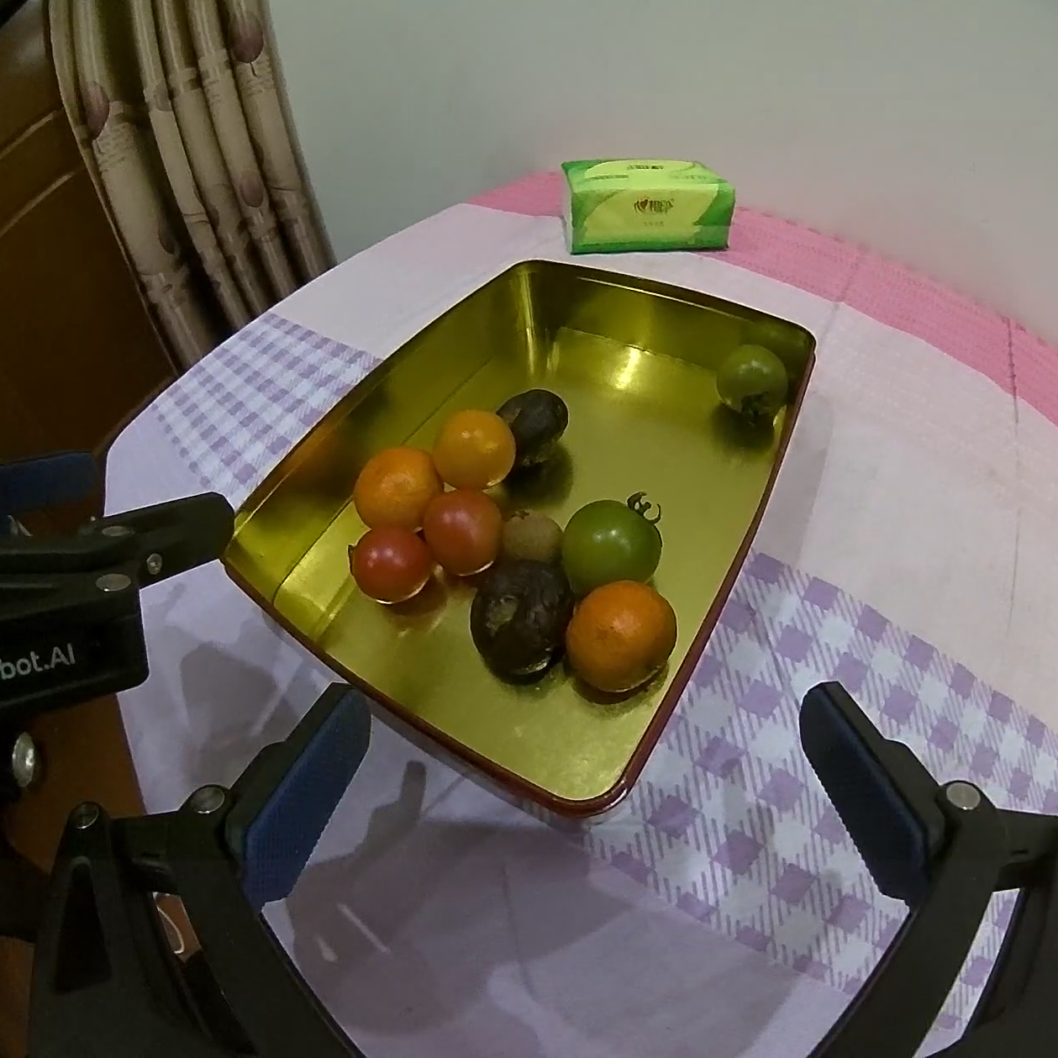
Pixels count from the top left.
> Tell me the move, in the camera's own directions (left/right, up/down, forward/back), that brings the gold tin tray at pixel (633,350) to where the green tissue pack at pixel (619,206) is. Measure in cm.
0.2 cm to the left, then 14.6 cm up, then 5.4 cm forward
> If the gripper fingers can only open to 7 cm, is the orange fruit at pixel (623,627) too wide to fit between them?
No
> If the robot picked up the orange fruit at pixel (623,627) and carried it over to the gold tin tray at pixel (633,350), would it move up or down in the image?
Up
> Which way in the image, up or down, should the robot move the gold tin tray at pixel (633,350) to put it at the green fruit at pixel (610,539)?
Down
> In terms of distance from the camera, is the orange fruit at pixel (623,627) closer or farther than the gold tin tray at pixel (633,350)?
Closer
